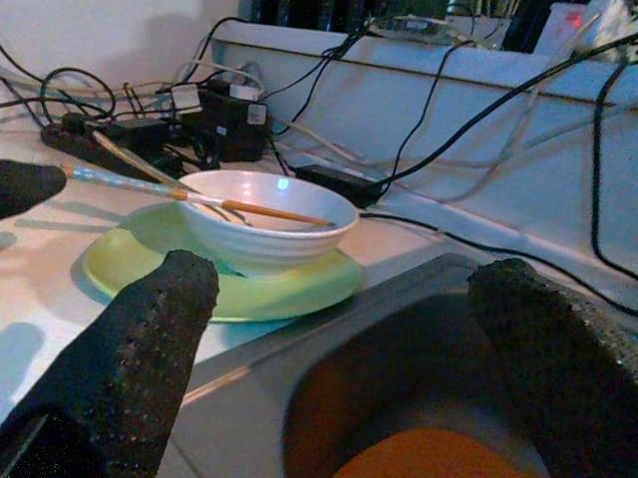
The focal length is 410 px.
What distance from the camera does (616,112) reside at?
14.98 inches

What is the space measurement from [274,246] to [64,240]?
0.686 ft

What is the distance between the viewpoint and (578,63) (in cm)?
40.4

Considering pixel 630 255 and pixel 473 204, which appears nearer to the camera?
pixel 630 255

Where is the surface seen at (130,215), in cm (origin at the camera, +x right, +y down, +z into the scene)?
(-20.5, -2.1, 43.3)

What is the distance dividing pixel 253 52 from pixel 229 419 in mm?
714

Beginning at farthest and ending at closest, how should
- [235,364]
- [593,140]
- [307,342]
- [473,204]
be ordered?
[473,204] > [593,140] > [307,342] > [235,364]

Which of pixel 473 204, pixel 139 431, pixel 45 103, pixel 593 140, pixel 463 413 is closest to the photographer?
pixel 139 431

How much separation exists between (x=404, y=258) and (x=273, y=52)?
1.583 feet

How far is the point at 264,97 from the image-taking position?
0.744 m

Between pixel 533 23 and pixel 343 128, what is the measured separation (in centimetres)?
28.3

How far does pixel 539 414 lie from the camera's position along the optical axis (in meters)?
0.077

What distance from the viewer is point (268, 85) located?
0.747 m

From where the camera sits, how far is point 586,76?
400mm

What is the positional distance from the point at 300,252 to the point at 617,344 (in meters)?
0.251

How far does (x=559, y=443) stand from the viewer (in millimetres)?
72

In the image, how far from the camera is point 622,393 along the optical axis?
6.1cm

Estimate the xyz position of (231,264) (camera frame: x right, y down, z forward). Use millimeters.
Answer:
(-72, 24, 331)

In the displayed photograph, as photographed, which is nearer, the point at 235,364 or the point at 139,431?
the point at 139,431

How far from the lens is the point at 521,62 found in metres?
0.440

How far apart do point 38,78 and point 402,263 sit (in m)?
0.642

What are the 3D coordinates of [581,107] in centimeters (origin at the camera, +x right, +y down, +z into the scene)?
(26.7, -13.1, 40.6)
